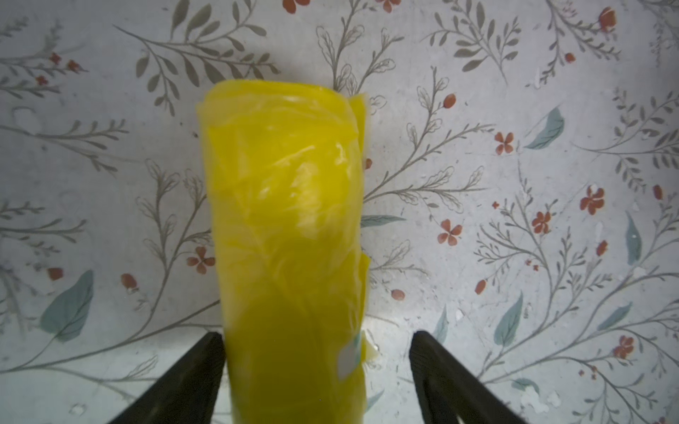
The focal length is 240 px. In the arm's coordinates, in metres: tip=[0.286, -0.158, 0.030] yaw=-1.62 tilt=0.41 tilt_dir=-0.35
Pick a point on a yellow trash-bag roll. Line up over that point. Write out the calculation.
Yellow trash-bag roll: pixel (309, 217)
Going straight down, the gripper lands at: (323, 344)
Error right in the picture: about -0.005 m
Error up in the picture: about 0.050 m
Picture right, in the arm's axes = (cos(yaw), sin(yaw)) = (cos(-1.62), sin(-1.62)) = (-0.049, -0.999)
Picture up, in the arm's axes = (-sin(yaw), cos(yaw)) = (0.999, -0.049)
Move = error right * picture right + error up * picture up = -0.005 * (-0.049, -0.999) + 0.050 * (0.999, -0.049) = (0.050, 0.003) m
Goal = tip + move = (0.286, -0.158) + (0.050, 0.003) = (0.336, -0.155) m
Length of the move = sqrt(0.050^2 + 0.003^2) = 0.050 m
Already lined up (within 0.02 m)? 0.050 >= 0.02, so no
